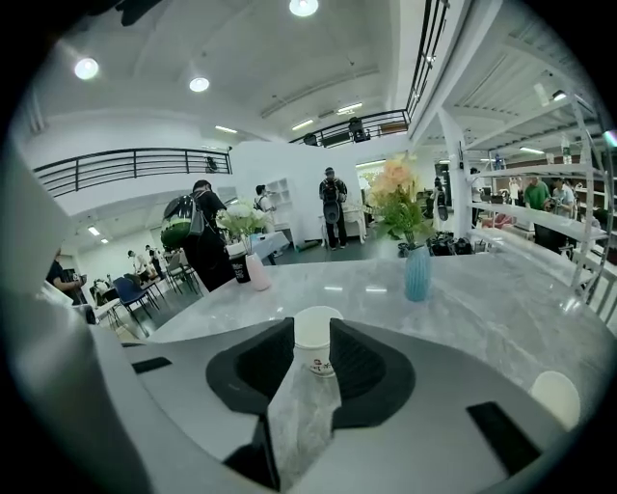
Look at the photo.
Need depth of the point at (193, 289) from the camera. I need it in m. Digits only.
2.510
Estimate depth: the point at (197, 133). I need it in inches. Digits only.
121.7
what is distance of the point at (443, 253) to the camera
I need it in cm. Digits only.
169.0
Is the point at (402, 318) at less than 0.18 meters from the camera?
no
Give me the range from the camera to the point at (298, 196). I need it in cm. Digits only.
348.7
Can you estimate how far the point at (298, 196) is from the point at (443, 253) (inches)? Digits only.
125.9
